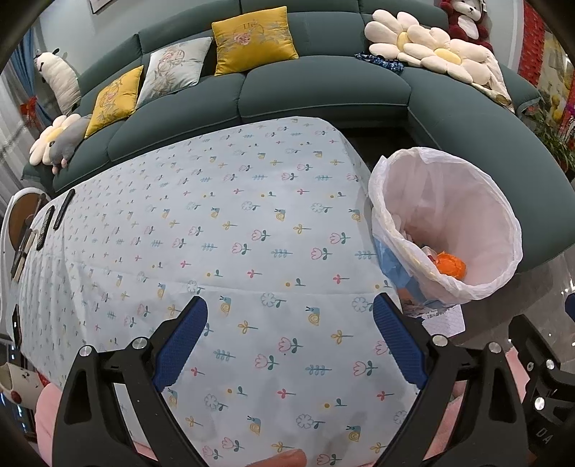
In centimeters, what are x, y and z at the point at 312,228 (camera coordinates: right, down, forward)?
(3.0, -0.5, 27.2)

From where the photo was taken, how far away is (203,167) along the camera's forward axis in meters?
0.374

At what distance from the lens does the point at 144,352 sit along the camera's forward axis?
0.061 metres

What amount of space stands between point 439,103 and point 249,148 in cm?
69.6

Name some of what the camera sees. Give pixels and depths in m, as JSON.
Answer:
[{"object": "flower-print tablecloth", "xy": [215, 223], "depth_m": 0.297}]

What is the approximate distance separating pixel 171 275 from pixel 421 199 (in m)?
0.435

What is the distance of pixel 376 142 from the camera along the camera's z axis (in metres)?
1.029

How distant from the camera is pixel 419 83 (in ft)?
2.099

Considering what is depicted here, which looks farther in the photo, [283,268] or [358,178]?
[358,178]

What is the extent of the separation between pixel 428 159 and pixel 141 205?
51.0cm

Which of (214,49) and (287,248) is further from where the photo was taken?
(214,49)

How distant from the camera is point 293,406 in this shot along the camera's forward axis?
0.539ft

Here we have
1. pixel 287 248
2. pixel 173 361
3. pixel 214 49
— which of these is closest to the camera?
pixel 173 361

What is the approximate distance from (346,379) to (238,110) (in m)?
0.858

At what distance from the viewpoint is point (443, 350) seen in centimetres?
5.8

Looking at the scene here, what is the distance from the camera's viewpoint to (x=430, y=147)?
0.609 metres

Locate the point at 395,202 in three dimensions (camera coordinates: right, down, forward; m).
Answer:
(0.201, -0.058, 0.379)

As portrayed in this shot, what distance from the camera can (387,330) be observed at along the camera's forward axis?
0.092m
